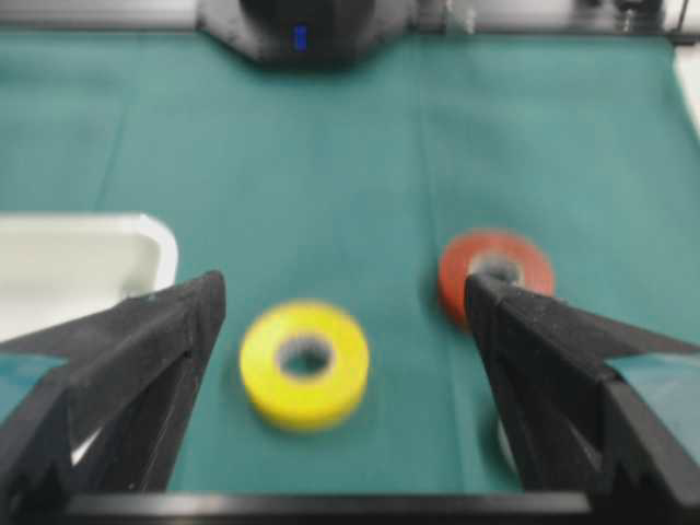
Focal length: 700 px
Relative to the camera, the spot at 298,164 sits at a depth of 54 cm.
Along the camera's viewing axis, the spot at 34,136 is 56 cm out.
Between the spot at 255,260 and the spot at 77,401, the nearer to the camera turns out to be the spot at 77,401.
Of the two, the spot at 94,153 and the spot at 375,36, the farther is the spot at 375,36.
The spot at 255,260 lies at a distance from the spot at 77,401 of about 39 cm.
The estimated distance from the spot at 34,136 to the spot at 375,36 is 30 cm.
